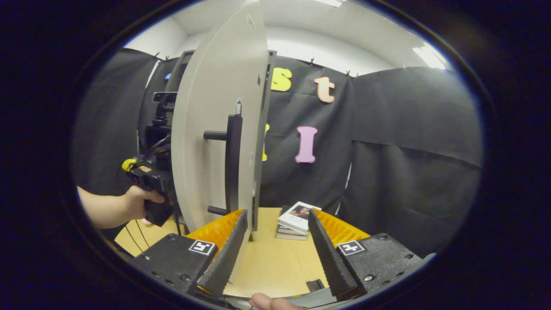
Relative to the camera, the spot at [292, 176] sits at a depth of 990 mm.
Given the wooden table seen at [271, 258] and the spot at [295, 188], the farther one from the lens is the spot at [295, 188].
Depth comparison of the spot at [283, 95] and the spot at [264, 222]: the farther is the spot at [283, 95].
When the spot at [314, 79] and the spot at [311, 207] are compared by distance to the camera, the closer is the spot at [311, 207].
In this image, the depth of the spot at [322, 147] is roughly 1027 mm.
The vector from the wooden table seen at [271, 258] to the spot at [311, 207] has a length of 391 mm.
